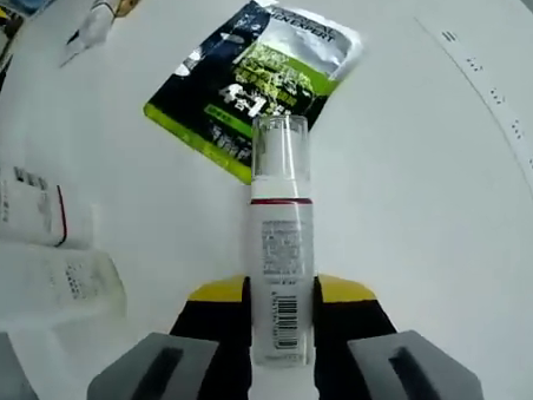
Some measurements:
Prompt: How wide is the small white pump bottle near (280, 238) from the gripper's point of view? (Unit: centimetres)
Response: 2.9 centimetres

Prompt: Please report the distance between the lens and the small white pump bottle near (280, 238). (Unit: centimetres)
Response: 10.2 centimetres

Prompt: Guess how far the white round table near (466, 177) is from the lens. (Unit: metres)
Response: 0.155 metres

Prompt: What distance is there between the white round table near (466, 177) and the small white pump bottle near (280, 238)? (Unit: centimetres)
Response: 15.3 centimetres

